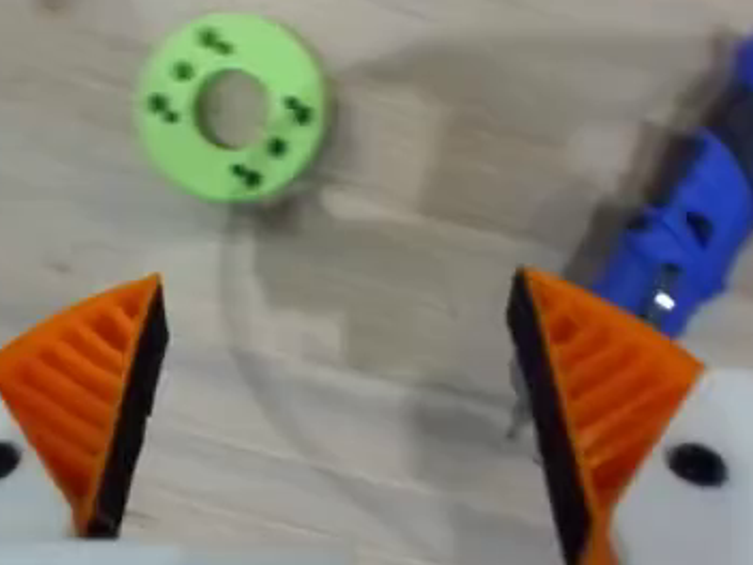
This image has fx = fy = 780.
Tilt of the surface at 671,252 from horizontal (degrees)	13 degrees
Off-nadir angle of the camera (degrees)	13 degrees
